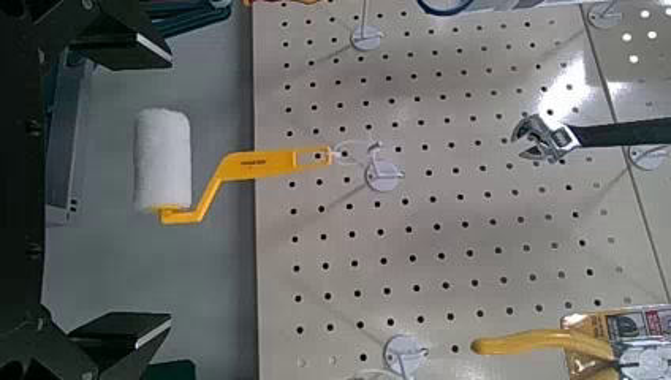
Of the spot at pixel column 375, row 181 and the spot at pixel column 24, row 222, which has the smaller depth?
That would be the spot at pixel column 24, row 222.
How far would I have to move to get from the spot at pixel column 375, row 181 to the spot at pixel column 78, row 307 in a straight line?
roughly 35.3 cm
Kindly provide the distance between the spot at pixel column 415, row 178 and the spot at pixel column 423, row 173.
About 1.0 cm apart.
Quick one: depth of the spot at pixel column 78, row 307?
The spot at pixel column 78, row 307 sits about 37.1 cm away.
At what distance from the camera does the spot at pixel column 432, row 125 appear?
Looks like 37.6 cm.
